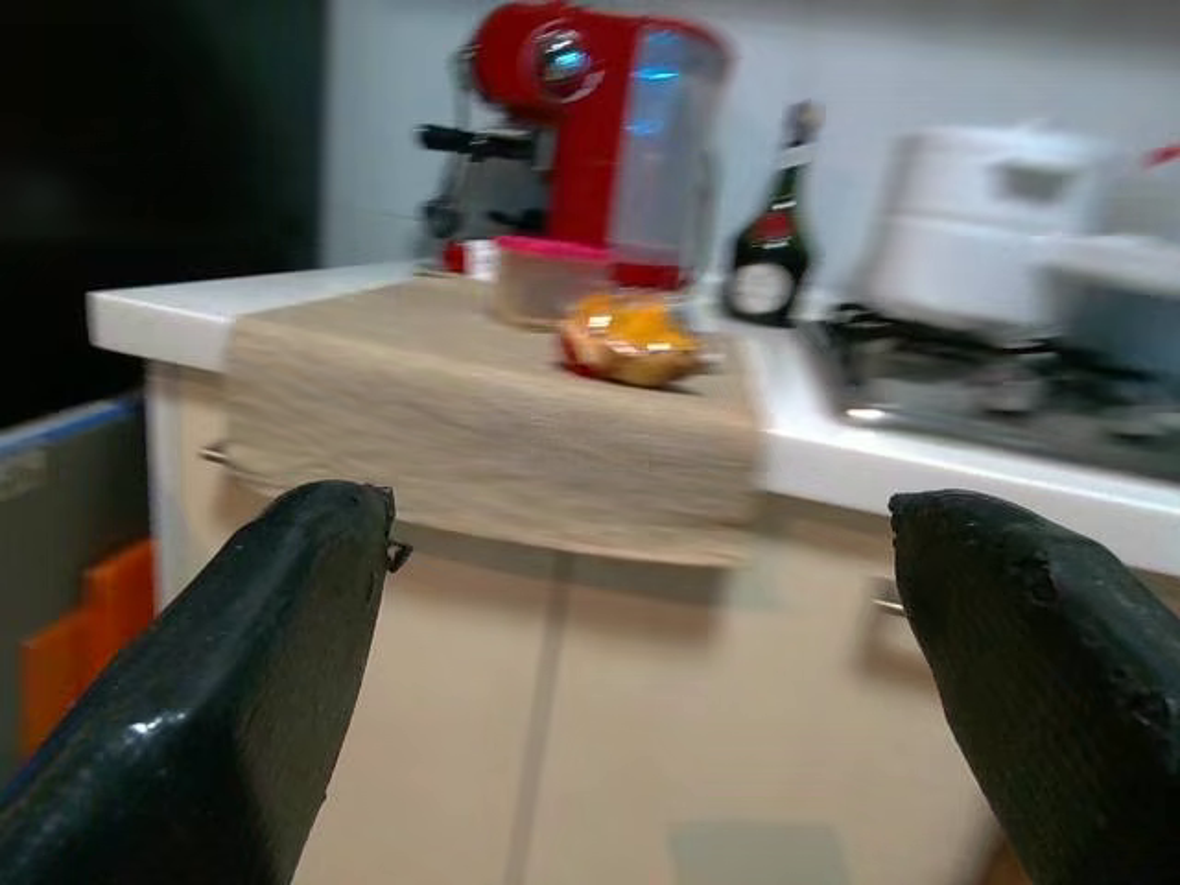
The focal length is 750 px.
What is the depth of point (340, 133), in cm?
92.7
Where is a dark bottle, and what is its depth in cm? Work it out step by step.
Pixel: (771, 257)
Edges: (751, 322), (817, 109)
Apparent span = √((817 − 751)² + (322 − 109)²) = 223 px
Physical span ≈ 22.8 cm
Distance = focal length × physical span ÷ apparent span = 750 × 22.8 ÷ 223 = 76.7 cm
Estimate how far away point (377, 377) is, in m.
0.409
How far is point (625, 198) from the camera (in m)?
0.723
